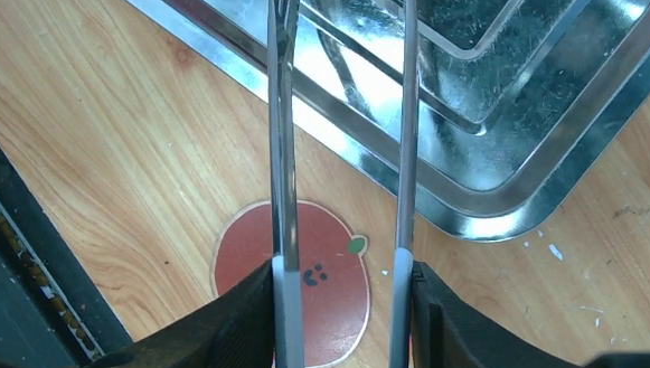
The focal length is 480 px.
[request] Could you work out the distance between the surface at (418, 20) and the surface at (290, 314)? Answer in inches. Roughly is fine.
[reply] About 6 in.
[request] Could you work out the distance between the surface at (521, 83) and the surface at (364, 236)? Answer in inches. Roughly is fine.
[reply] About 4 in.
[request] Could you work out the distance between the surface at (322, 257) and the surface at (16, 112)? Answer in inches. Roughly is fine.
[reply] About 7 in.
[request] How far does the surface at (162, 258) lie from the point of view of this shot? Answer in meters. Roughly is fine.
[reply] About 0.26 m.
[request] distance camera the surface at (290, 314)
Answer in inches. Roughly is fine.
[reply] About 5 in.
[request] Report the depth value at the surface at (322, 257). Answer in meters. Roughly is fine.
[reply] About 0.23 m.
